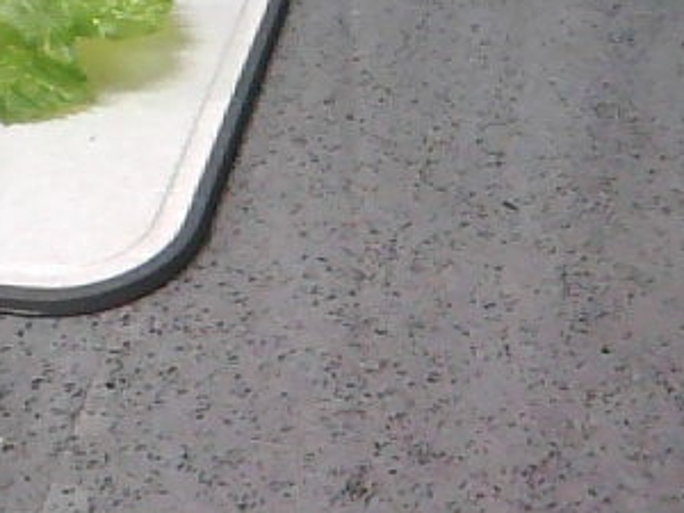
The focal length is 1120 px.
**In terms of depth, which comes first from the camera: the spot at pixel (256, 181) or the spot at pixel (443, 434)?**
the spot at pixel (443, 434)

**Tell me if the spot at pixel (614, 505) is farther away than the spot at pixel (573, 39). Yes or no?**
no

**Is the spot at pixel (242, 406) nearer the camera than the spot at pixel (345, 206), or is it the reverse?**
the spot at pixel (242, 406)

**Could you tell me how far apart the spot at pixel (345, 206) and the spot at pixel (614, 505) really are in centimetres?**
14.9 centimeters

